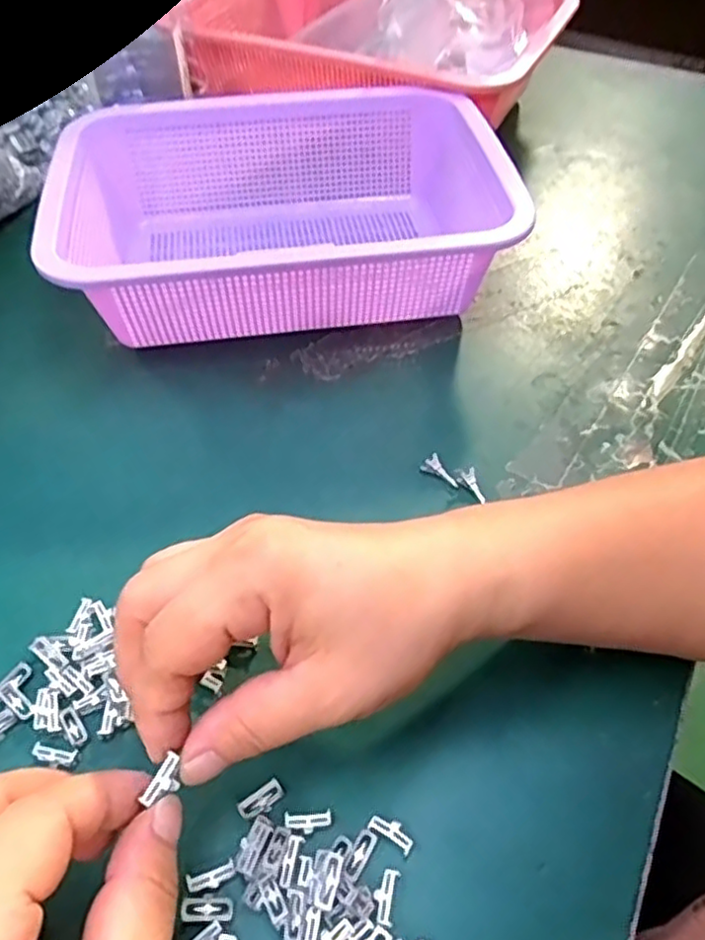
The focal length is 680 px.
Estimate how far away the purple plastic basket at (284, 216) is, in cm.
42.5
